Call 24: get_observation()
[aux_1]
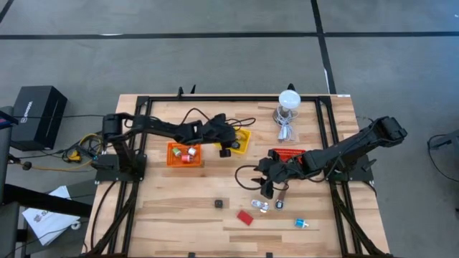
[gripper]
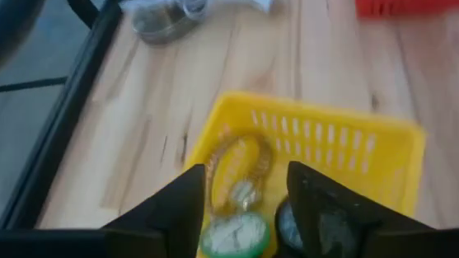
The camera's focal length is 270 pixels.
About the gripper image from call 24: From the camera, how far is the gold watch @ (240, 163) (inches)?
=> The depth is 7.6 inches.
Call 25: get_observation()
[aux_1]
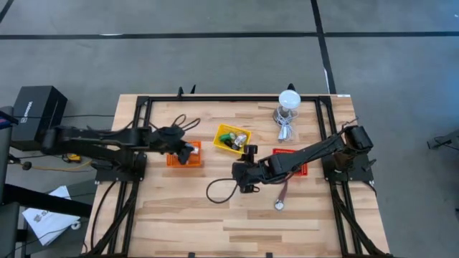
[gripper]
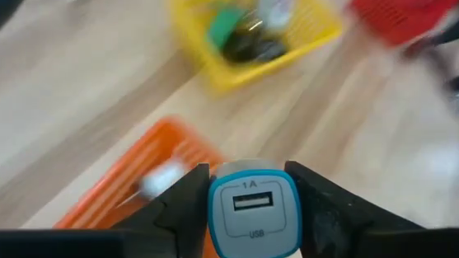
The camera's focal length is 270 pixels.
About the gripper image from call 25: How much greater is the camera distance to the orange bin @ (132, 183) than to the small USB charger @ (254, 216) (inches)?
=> Looks like 3.9 inches.
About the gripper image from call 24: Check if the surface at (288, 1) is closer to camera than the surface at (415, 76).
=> nope
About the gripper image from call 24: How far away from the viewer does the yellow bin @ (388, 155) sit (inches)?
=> Maybe 5.8 inches.
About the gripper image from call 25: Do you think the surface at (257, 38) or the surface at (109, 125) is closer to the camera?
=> Looks like the surface at (109, 125).
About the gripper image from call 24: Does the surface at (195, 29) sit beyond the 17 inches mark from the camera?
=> nope
